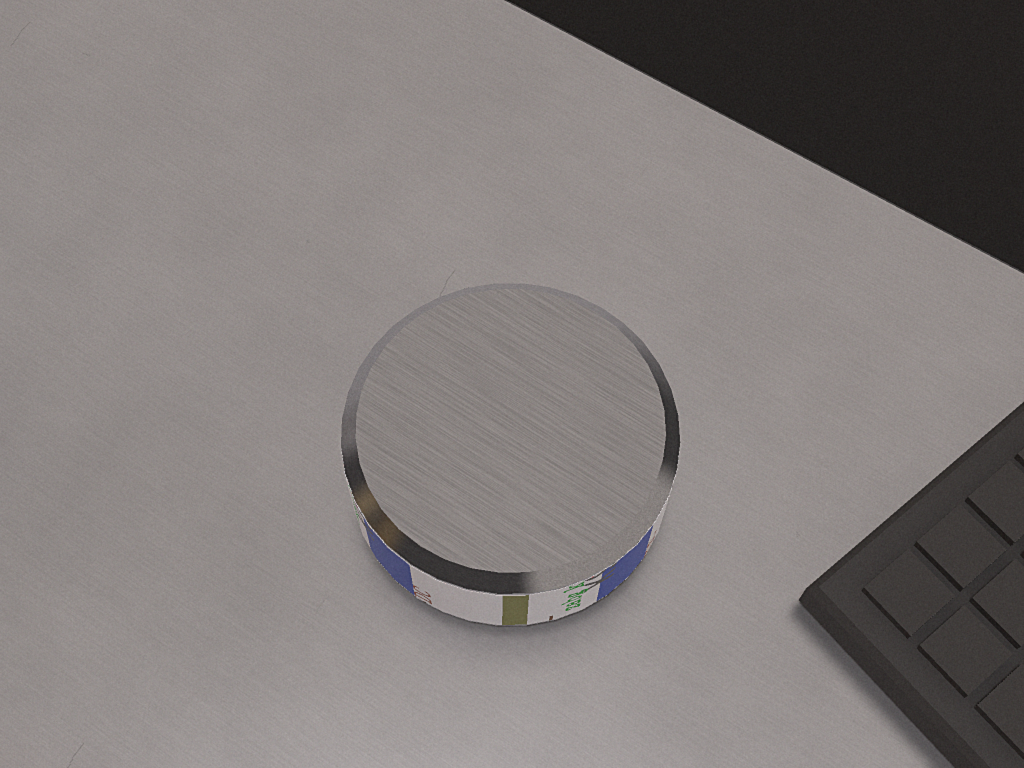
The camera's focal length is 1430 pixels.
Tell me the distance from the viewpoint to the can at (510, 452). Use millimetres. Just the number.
351
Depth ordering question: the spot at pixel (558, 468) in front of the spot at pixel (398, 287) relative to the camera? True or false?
true
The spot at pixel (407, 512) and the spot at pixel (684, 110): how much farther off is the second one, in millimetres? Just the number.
95
